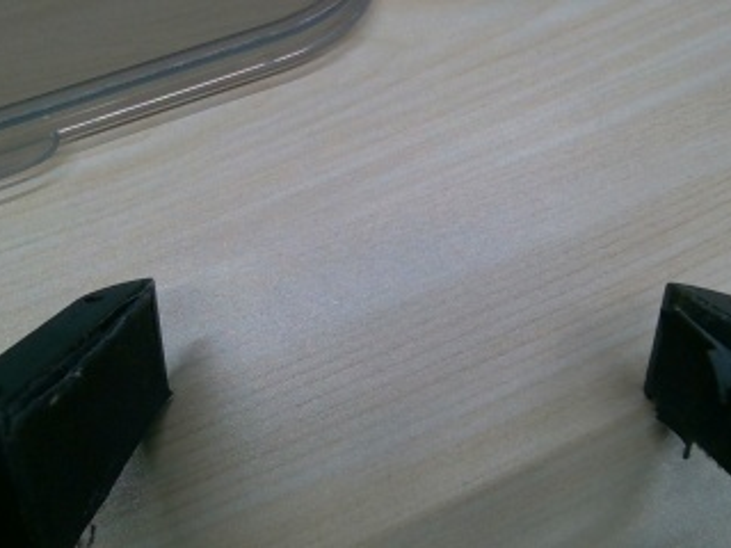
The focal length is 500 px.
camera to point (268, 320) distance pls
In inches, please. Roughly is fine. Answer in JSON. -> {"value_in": 4}
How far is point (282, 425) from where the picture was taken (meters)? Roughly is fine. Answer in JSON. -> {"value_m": 0.10}
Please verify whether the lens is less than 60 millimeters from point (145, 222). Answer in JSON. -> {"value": false}
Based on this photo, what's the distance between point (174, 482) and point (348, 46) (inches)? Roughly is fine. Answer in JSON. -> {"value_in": 5}
